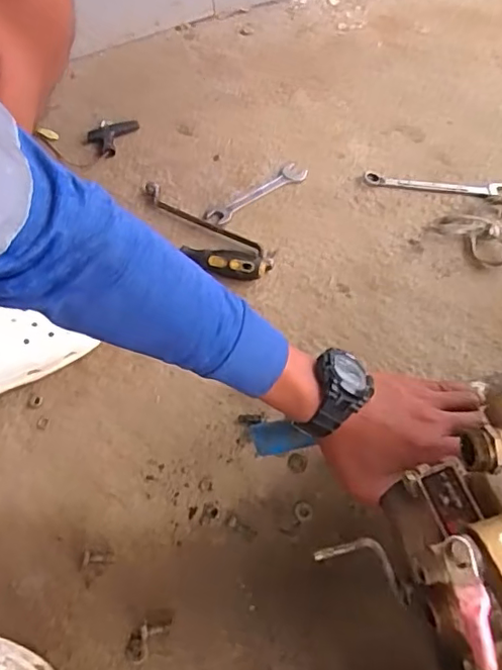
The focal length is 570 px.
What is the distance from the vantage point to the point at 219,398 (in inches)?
24.56

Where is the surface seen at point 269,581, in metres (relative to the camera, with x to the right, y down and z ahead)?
(0.011, 0.216, 0.550)

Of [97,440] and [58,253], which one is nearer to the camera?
[58,253]

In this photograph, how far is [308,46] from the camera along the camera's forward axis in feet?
2.916

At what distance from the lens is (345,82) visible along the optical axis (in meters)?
0.858

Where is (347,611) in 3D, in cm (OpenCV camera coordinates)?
(7.8, 23.0, 53.2)

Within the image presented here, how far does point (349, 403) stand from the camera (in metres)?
0.471

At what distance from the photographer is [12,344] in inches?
23.27

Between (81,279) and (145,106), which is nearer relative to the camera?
(81,279)

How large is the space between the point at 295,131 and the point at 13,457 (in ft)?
1.889

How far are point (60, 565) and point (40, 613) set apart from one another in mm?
41

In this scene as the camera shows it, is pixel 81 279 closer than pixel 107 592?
Yes

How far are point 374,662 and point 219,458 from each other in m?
0.211

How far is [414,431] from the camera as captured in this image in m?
0.483

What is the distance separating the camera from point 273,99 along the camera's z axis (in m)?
0.848

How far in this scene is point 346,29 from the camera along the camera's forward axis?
3.022ft

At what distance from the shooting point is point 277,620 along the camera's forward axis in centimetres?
53.6

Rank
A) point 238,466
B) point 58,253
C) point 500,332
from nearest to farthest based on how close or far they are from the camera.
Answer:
point 58,253 < point 238,466 < point 500,332

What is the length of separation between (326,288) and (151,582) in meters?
0.365

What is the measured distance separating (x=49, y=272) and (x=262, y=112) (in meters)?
0.596

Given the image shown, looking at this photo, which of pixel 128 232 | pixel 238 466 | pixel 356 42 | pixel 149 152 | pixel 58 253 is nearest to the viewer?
pixel 58 253

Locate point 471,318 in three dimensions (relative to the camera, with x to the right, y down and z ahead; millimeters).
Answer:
(244, -27, 670)

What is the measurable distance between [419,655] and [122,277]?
1.270 feet
